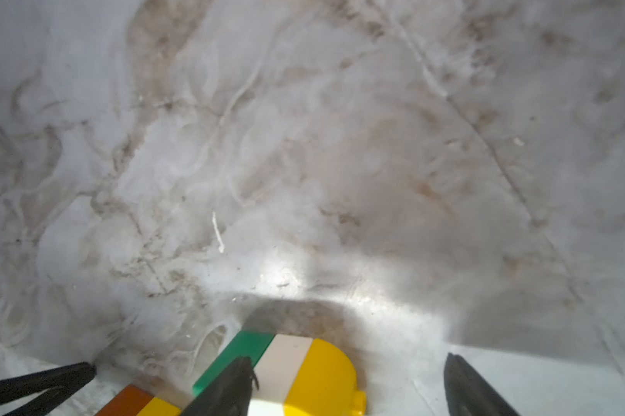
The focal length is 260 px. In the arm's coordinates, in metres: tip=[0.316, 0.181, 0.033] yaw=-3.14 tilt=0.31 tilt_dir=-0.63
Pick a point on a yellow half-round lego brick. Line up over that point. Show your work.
Yellow half-round lego brick: pixel (325, 400)
Going straight down, the gripper lands at: (362, 332)
Gap right in the picture ≈ -0.009 m
Gap up in the picture ≈ -0.013 m
Picture right, in the arm's axes = (cos(yaw), sin(yaw)) = (cos(-3.14), sin(-3.14)) = (-1.000, -0.002)
Picture up, in the arm's axes = (-sin(yaw), cos(yaw)) = (0.002, -1.000)
Move = gap right * picture right + gap up * picture up = -0.009 * (-1.000, -0.002) + (-0.013) * (0.002, -1.000) = (0.009, 0.013) m
New position = tip + move = (0.316, 0.181) + (0.009, 0.013) = (0.325, 0.194) m
Distance to move = sqrt(0.009^2 + 0.013^2) = 0.016 m
Lined up to begin with (within 0.02 m)? 0.016 < 0.02, so yes
